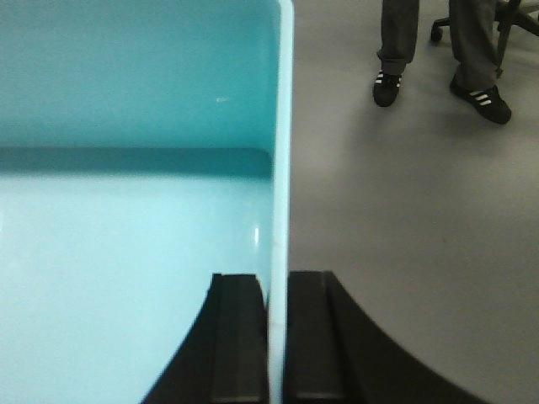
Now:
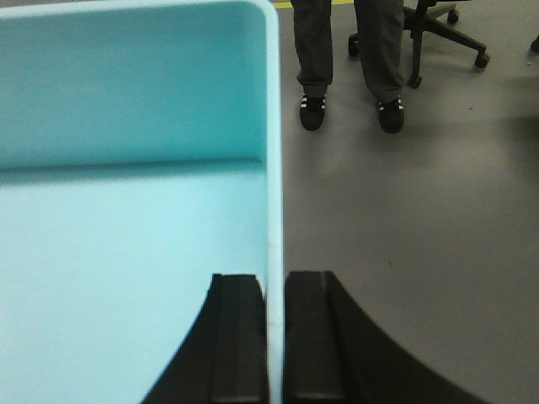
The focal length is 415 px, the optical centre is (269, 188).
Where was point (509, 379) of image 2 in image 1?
[525, 381]
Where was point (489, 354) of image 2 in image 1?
[508, 355]
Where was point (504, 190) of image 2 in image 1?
out of view
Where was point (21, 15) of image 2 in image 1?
out of view
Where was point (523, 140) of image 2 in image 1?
out of view
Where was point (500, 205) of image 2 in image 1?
out of view
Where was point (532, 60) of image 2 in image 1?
out of view
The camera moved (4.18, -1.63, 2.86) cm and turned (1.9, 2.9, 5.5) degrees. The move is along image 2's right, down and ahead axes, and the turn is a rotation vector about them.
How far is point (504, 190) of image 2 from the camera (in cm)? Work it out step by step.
Same point in image 1: out of view, so can't triangulate
Depth by eye ≈ 144.2 cm
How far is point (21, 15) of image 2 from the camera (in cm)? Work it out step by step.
Same point in image 1: out of view, so can't triangulate
Depth by eye ≈ 18.6 cm
